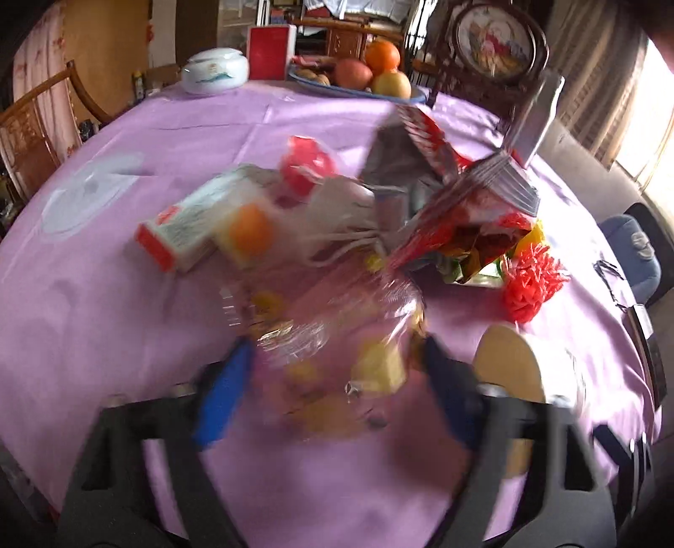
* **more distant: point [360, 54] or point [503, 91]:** point [360, 54]
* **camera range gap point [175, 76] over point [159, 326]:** 121.4 cm
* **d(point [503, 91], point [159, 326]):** 72.9 cm
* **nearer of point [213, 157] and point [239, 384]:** point [239, 384]
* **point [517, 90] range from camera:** 39.0 cm
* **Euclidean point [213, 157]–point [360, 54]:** 114.0 cm
